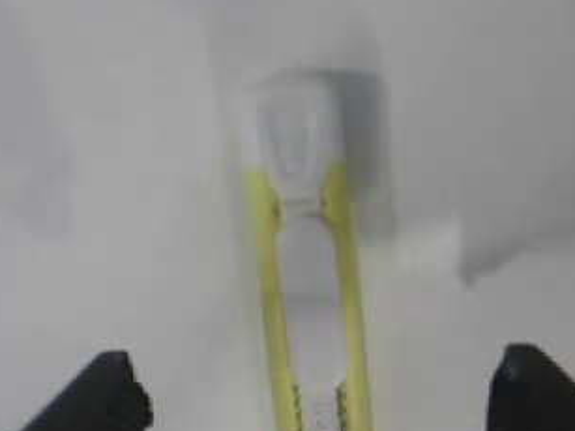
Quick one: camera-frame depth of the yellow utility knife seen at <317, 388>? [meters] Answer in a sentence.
Seen from the camera, the yellow utility knife seen at <317, 388> lies at a depth of 0.141 m.

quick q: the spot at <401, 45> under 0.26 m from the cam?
yes

